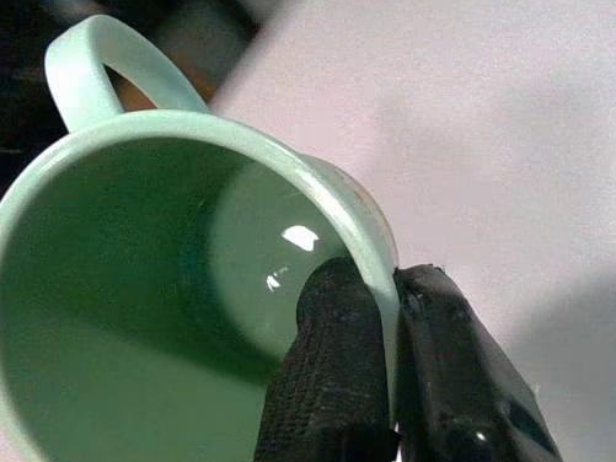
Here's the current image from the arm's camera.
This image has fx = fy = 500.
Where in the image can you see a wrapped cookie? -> not in view
Point to the mint-green mug. -> [162, 320]
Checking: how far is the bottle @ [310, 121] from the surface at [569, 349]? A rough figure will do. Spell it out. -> not in frame
